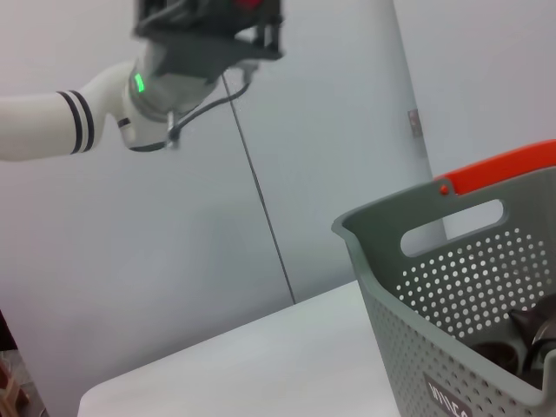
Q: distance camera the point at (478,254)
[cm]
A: 52.2 cm
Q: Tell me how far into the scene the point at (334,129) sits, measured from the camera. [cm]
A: 83.0 cm
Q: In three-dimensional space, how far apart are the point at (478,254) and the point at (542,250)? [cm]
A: 6.8 cm
